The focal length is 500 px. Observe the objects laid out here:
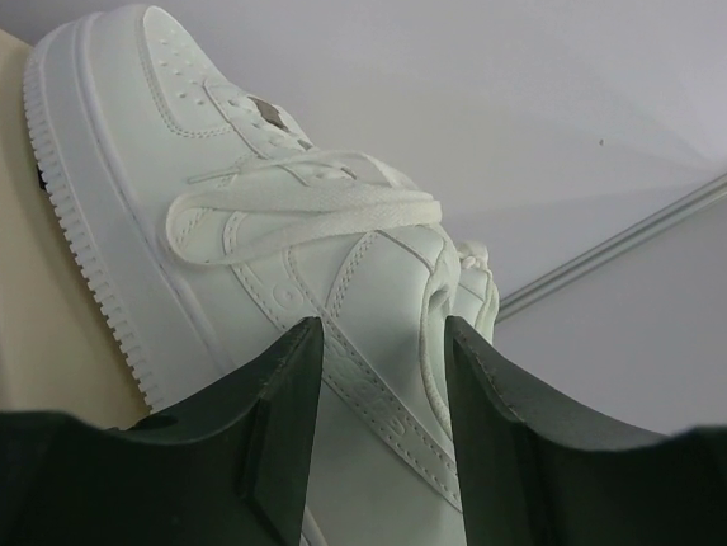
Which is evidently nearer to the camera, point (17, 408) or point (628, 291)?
point (17, 408)

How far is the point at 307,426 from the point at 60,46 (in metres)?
0.184

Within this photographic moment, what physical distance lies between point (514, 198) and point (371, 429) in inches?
21.11

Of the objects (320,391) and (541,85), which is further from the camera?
(541,85)

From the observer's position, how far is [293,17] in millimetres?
311

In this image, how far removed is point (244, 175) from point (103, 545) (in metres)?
0.151

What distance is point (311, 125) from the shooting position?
396mm

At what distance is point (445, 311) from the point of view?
0.595 ft

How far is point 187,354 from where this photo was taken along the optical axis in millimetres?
162

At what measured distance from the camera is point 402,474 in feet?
0.489

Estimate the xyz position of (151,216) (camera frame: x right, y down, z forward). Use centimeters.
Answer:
(-7.3, -2.0, 17.3)

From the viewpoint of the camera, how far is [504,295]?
0.963 m

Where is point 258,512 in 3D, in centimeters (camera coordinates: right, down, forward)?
(-1.6, 3.7, 7.8)

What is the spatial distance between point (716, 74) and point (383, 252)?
0.588 m

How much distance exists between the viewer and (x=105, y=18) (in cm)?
20.7

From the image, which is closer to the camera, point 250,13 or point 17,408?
point 17,408

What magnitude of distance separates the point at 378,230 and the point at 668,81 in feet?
1.696

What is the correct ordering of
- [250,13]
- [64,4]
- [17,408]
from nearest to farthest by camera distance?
[17,408], [64,4], [250,13]

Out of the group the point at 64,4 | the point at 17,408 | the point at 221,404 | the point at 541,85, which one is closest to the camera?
the point at 221,404

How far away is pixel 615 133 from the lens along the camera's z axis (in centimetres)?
57.9

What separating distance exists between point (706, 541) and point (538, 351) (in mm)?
978

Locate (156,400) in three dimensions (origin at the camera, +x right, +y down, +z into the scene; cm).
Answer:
(-6.8, 4.2, 16.5)

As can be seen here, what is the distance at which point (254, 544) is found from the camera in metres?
0.078
